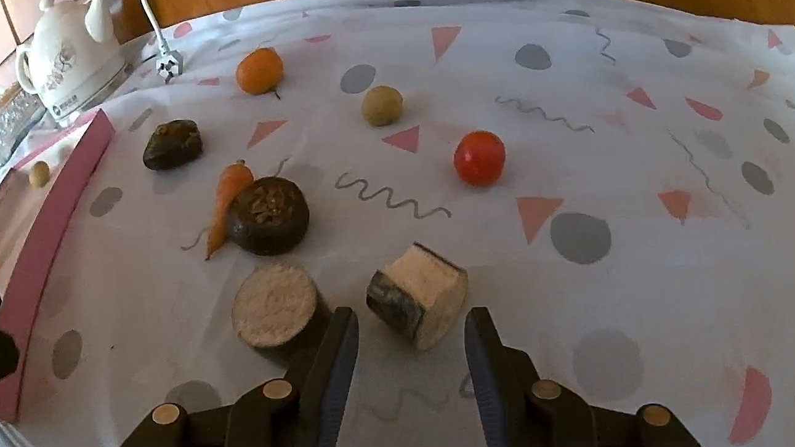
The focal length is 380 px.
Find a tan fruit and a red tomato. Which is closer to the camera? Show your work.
Tan fruit: at (382, 105), depth ≈ 22.7 cm
Red tomato: at (478, 157), depth ≈ 17.9 cm
Comparison: 17.9 < 22.7
Closer: red tomato
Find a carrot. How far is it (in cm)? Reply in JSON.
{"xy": [228, 195], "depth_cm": 18.5}
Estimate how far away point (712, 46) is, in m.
0.293
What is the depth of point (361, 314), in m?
0.148
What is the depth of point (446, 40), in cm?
27.4
